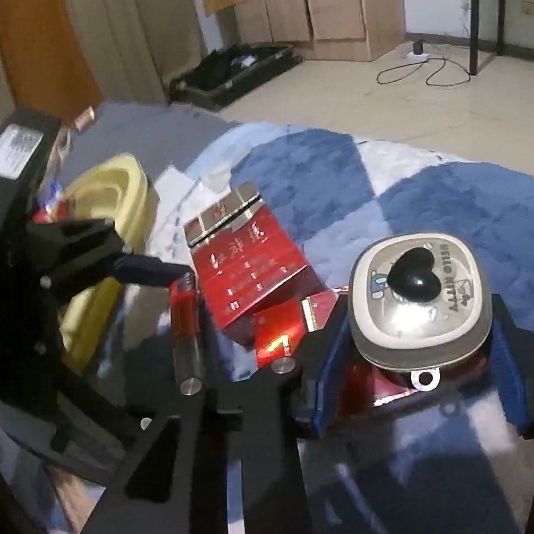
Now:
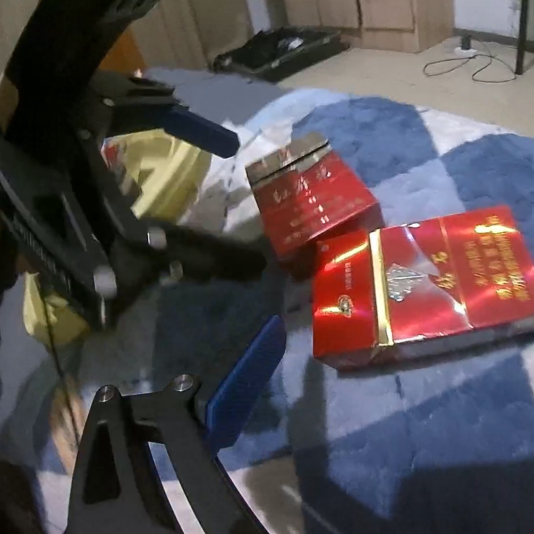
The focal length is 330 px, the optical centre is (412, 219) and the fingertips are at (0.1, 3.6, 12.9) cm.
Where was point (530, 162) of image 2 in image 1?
[472, 197]
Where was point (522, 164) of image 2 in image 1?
[463, 201]
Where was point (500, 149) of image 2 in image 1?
[440, 183]
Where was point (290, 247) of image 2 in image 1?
[230, 319]
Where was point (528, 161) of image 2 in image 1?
[470, 196]
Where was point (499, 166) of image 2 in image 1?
[438, 205]
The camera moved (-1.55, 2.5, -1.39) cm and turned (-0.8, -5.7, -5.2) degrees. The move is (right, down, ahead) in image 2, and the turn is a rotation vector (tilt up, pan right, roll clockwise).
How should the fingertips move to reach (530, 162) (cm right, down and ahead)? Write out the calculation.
Match in image 1: (472, 197)
Lens distortion: too large to triangulate
Estimated depth ≈ 19.4 cm
Right of the camera ≈ 7.4 cm
Down from the camera ≈ -3.6 cm
Offset = (right, down, depth) − fingertips = (7.4, -3.6, 19.4) − (0.1, 3.6, 12.9) = (7.3, -7.2, 6.5) cm
Between the fingers? no
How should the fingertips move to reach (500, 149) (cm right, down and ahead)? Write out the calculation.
Match in image 1: (440, 183)
Lens distortion: too large to triangulate
Estimated depth ≈ 20.4 cm
Right of the camera ≈ 5.7 cm
Down from the camera ≈ -4.5 cm
Offset = (right, down, depth) − fingertips = (5.7, -4.5, 20.4) − (0.1, 3.6, 12.9) = (5.6, -8.1, 7.5) cm
Between the fingers? no
